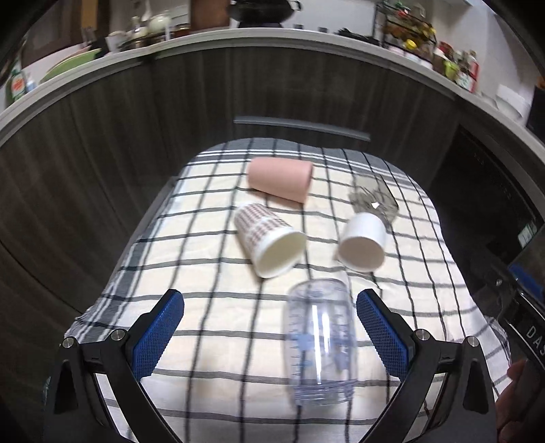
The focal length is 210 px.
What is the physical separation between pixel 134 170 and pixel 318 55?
86.3 cm

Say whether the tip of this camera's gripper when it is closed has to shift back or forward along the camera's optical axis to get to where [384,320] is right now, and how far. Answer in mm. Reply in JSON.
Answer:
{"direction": "back", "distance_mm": 55}

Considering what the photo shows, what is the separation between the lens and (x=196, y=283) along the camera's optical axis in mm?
259

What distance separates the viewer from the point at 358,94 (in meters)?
0.636

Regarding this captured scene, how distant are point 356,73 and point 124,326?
0.952 metres

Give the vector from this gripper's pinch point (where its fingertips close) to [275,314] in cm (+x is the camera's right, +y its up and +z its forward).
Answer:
(0.7, -6.5, 10.9)

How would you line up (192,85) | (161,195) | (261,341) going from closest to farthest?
1. (261,341)
2. (192,85)
3. (161,195)

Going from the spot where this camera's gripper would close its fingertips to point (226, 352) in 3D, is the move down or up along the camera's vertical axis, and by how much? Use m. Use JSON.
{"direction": "down", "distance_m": 0.102}

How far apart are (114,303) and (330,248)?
328 millimetres

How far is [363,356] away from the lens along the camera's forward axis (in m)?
0.203

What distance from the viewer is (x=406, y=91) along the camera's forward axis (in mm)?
564

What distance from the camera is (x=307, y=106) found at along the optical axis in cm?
71.9

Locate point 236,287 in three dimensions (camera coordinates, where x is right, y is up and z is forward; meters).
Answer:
(-0.043, -0.072, 0.260)

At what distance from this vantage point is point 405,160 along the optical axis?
2.644 ft

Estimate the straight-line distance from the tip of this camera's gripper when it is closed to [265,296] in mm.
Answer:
133

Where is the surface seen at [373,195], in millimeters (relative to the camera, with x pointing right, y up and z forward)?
(200, 69, 366)

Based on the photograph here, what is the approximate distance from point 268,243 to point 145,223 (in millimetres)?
894

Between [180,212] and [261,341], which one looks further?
[180,212]

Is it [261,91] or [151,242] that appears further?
[261,91]

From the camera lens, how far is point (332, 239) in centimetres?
32.1

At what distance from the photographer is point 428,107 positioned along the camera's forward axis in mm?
576

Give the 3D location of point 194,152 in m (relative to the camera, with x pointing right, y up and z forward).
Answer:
(-0.375, 0.391, 0.935)

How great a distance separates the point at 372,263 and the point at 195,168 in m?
0.398

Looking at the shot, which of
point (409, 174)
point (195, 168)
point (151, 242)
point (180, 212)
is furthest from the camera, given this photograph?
point (409, 174)

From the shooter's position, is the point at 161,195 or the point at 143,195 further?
the point at 161,195

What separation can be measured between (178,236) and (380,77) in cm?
86.1

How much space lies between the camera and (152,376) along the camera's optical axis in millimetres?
171
